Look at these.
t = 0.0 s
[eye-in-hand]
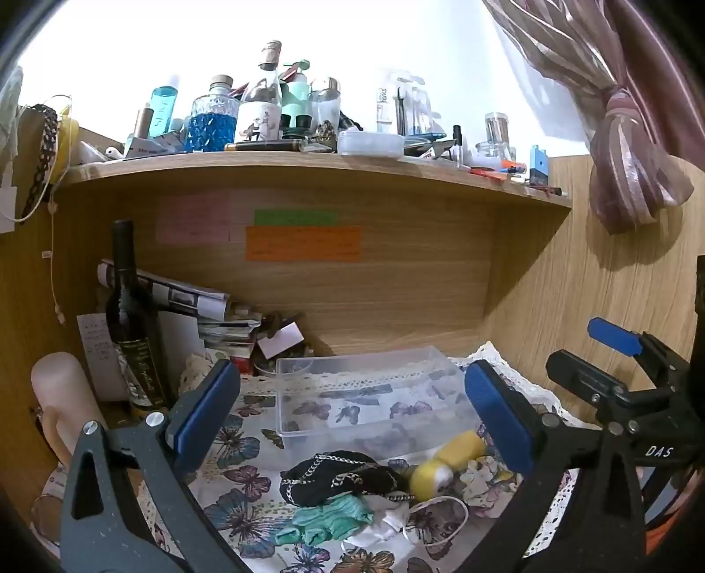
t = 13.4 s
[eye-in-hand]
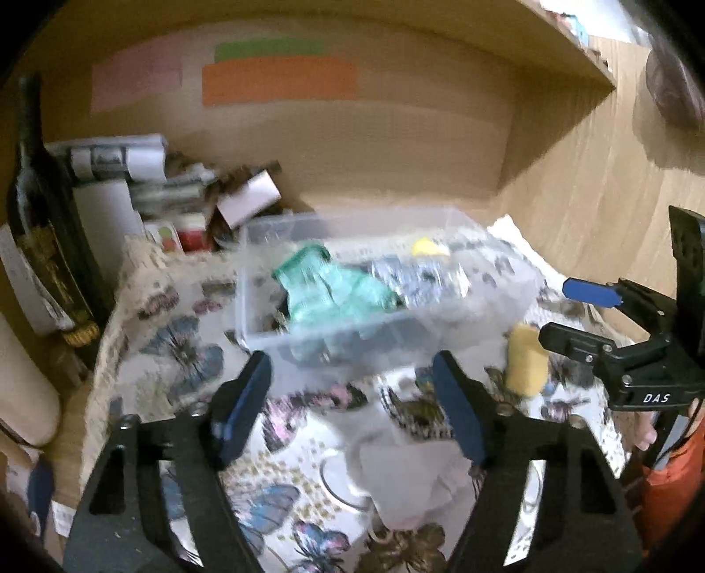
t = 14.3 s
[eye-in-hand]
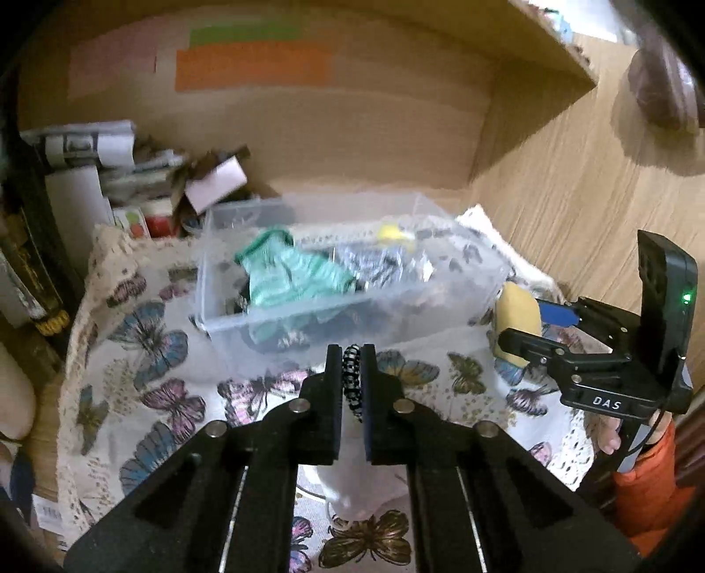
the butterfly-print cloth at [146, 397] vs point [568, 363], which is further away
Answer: butterfly-print cloth at [146, 397]
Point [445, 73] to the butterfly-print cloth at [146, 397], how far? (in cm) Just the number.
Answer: 57.3
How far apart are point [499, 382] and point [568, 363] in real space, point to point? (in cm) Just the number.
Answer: 9.1
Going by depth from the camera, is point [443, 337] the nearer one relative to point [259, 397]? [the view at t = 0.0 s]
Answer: No.
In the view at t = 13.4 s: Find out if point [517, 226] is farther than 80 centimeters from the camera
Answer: No.
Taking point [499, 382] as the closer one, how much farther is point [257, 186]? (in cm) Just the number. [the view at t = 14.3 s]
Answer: 15.5
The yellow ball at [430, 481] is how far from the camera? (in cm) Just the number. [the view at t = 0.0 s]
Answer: 20.4
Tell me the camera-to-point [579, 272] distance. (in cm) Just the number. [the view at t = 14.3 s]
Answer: 31.8
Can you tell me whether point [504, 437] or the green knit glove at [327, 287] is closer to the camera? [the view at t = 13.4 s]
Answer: point [504, 437]
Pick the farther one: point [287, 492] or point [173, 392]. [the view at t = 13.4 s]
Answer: point [173, 392]
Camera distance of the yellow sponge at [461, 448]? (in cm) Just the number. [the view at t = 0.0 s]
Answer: 25.7
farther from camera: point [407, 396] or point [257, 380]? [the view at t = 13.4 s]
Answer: point [407, 396]
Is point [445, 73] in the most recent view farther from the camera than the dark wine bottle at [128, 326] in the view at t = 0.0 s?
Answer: Yes.
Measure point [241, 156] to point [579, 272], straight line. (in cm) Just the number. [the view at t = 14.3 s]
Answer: 52.4
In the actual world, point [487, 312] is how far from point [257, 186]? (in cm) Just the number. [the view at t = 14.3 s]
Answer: 35.2
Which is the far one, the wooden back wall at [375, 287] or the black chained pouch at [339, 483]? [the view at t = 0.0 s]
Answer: wooden back wall
